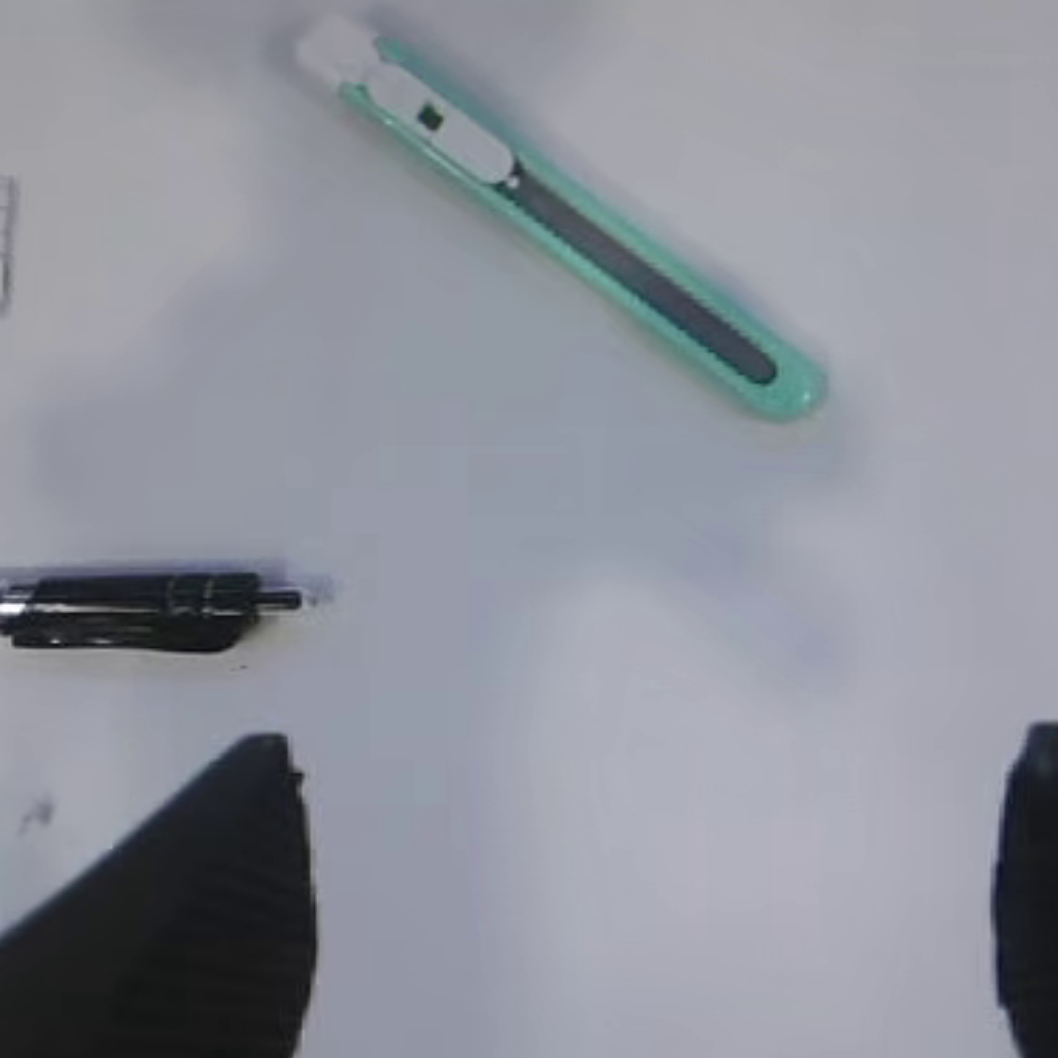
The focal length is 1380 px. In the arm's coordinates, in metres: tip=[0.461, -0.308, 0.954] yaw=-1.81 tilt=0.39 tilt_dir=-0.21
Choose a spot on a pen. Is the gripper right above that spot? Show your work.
Pen: pixel (35, 610)
Spot straight below the gripper: (641, 574)
Error right in the picture ≈ -0.120 m
Error up in the picture ≈ -0.006 m
Picture right, in the arm's axes = (cos(yaw), sin(yaw)) = (cos(-1.81), sin(-1.81)) = (-0.237, -0.972)
Picture up, in the arm's axes = (-sin(yaw), cos(yaw)) = (0.972, -0.237)
Move = error right × picture right + error up × picture up = -0.120 × (-0.237, -0.972) + (-0.006) × (0.972, -0.237) = (0.023, 0.118) m
New position = tip + move = (0.461, -0.308) + (0.023, 0.118) = (0.484, -0.190) m
Length of the move = √(0.023² + 0.118²) = 0.120 m
Lined up (within 0.02 m)? 0.120 ≥ 0.02, so no
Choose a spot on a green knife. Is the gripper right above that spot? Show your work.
Green knife: pixel (562, 221)
Spot straight below the gripper: (641, 574)
Error right in the picture ≈ -0.016 m
Error up in the picture ≈ 0.072 m
Picture right, in the arm's axes = (cos(yaw), sin(yaw)) = (cos(-1.81), sin(-1.81)) = (-0.237, -0.972)
Picture up, in the arm's axes = (-sin(yaw), cos(yaw)) = (0.972, -0.237)
Move = error right × picture right + error up × picture up = -0.016 × (-0.237, -0.972) + 0.072 × (0.972, -0.237) = (0.074, -0.002) m
New position = tip + move = (0.461, -0.308) + (0.074, -0.002) = (0.535, -0.310) m
Length of the move = √(0.074² + (-0.002)²) = 0.074 m
Lined up (within 0.02 m)? 0.074 ≥ 0.02, so no
